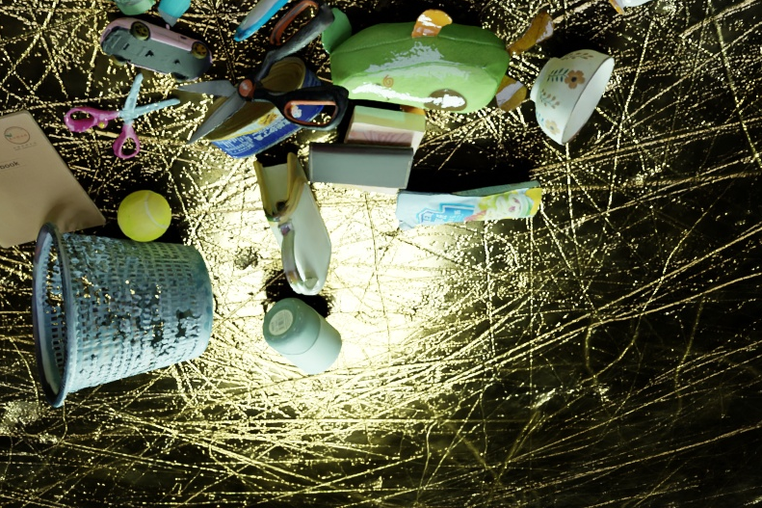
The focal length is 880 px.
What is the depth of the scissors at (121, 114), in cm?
102.9
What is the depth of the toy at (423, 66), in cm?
96.5
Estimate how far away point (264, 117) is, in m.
0.975
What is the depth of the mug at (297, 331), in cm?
132.9
